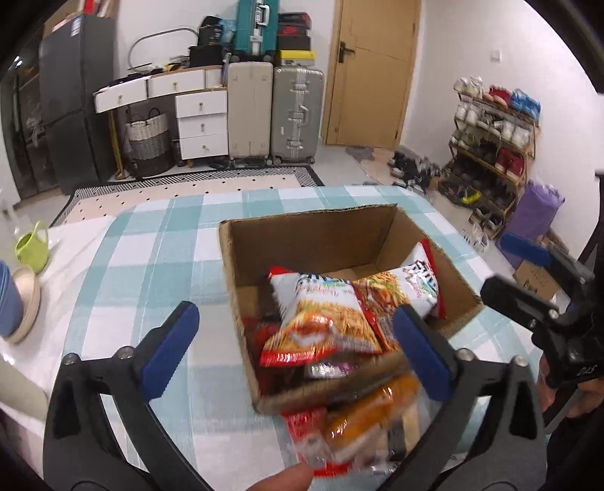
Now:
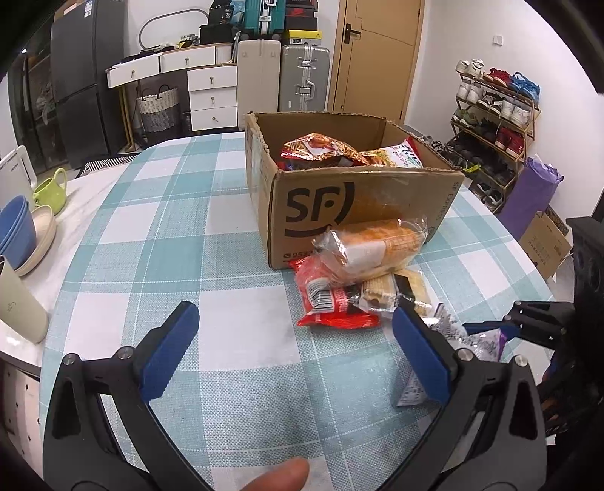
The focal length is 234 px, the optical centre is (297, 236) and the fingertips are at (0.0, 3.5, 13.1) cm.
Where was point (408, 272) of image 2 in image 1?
[404, 409]
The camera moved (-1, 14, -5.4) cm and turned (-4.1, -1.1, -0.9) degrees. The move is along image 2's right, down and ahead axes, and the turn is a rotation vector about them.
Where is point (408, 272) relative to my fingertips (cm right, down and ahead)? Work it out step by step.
Same point in image 1: (404, 409)
Lens distortion: too large to triangulate
Depth ≈ 21.9 cm
Right of the camera ≈ 11.5 cm
Down from the camera ≈ 3.7 cm
From the fingertips = (right, down, depth) − fingertips = (11.5, 3.7, 21.9) − (0.0, 3.5, 13.1) = (11.5, 0.2, 8.8) cm
Would closing now pinch that exact spot? no
